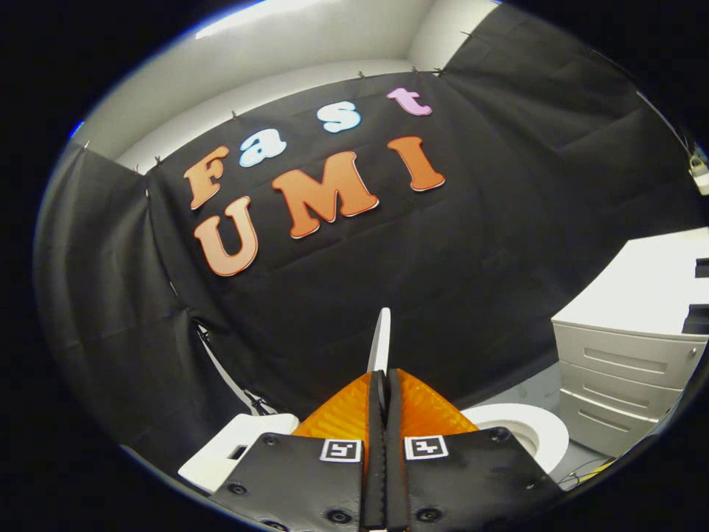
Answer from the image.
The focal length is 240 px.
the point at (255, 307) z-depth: 1016 mm
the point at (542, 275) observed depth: 918 mm
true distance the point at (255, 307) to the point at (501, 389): 1287 mm
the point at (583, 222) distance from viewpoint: 749 mm
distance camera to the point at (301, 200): 972 mm
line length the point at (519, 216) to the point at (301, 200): 993 mm
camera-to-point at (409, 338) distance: 944 mm
